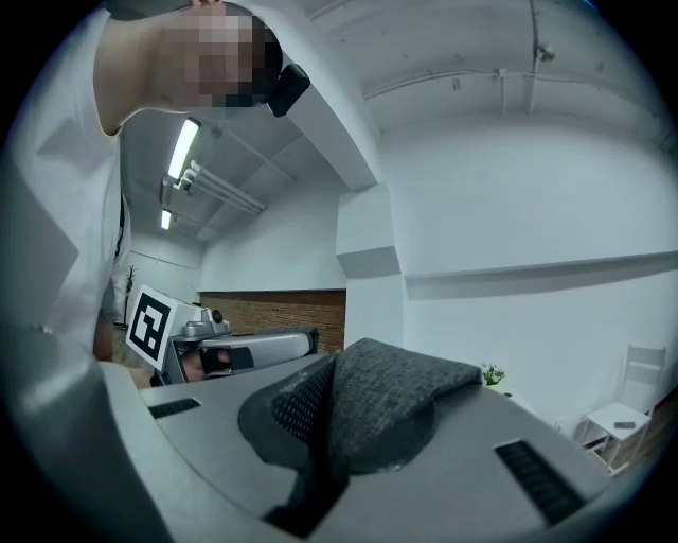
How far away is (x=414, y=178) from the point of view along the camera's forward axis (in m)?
1.164

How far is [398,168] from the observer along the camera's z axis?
4.172ft

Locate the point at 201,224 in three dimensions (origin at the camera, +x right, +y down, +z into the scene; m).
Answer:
(-3.962, -1.370, 3.669)

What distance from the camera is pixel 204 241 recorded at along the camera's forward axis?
472.5cm

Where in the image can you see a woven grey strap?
(388, 398)

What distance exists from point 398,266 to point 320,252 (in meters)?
0.817

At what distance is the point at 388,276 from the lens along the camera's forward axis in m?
1.059

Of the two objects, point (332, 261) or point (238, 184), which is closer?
point (332, 261)

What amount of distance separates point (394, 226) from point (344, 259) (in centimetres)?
40.5

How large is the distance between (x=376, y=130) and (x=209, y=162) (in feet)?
8.628

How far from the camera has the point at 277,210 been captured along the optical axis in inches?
90.36

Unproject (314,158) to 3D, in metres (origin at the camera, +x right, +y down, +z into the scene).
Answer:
(-0.357, -1.582, 1.951)

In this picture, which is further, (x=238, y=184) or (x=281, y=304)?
(x=238, y=184)

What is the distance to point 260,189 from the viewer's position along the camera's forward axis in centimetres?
249.4

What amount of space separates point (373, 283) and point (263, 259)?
5.561ft

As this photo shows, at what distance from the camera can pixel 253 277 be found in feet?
7.157

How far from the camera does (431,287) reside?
1.044 m

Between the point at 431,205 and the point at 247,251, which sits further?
the point at 247,251
